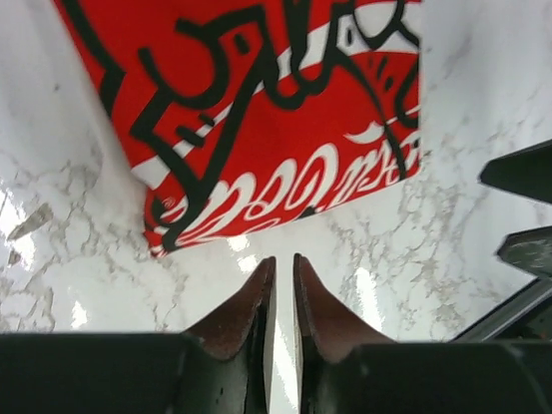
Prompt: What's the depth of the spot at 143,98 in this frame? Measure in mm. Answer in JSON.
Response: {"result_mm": 180}

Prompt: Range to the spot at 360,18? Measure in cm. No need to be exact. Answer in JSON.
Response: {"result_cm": 21}

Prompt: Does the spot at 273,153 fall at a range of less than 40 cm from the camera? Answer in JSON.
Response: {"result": true}

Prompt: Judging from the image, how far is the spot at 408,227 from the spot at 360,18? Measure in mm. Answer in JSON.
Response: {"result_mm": 189}

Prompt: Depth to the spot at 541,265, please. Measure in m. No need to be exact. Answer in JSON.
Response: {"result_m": 0.16}

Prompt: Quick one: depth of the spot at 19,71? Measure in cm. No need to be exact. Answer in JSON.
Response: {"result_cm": 19}

